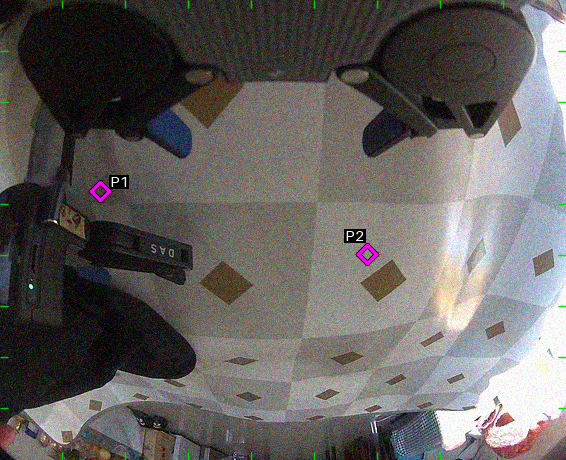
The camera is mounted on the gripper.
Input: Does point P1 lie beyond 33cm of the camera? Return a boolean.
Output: false
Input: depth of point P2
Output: 24.3cm
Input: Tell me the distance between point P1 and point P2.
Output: 26.1cm
